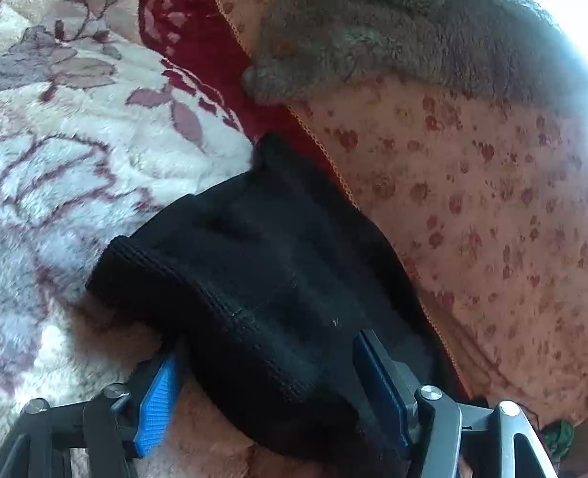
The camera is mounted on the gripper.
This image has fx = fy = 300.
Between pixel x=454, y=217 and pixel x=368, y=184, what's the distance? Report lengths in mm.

134mm

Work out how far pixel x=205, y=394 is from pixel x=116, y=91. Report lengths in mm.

207mm

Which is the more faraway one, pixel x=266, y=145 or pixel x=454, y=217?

pixel x=454, y=217

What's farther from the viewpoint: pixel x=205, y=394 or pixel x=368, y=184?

pixel x=368, y=184

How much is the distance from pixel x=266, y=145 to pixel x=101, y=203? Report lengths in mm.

158mm

